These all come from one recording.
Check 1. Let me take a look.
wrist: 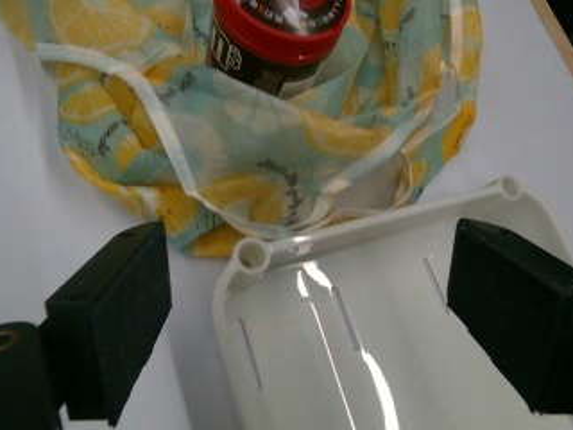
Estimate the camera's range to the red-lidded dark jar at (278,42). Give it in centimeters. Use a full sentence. The image puts the red-lidded dark jar at (278,42) at a depth of 17.2 cm.
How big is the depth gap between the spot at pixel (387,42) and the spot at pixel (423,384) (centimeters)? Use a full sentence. From the camera, the spot at pixel (387,42) is more distant than the spot at pixel (423,384) by 3.8 cm.
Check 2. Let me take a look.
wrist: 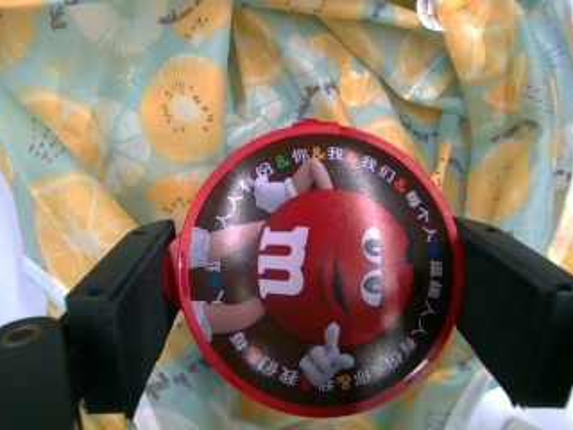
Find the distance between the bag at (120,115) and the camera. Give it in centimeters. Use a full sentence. The camera is separated from the bag at (120,115) by 17.4 cm.
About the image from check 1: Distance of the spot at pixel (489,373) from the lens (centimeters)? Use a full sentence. The spot at pixel (489,373) has a depth from the camera of 22.5 cm.
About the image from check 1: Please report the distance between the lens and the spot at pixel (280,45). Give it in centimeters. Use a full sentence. The spot at pixel (280,45) lies at roughly 17.3 cm from the camera.
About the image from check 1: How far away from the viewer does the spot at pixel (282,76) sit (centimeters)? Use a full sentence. The camera is separated from the spot at pixel (282,76) by 18.8 cm.
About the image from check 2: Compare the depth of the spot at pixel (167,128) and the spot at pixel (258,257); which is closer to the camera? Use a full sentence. Between the spot at pixel (167,128) and the spot at pixel (258,257), the one that comes first in depth is the spot at pixel (258,257).
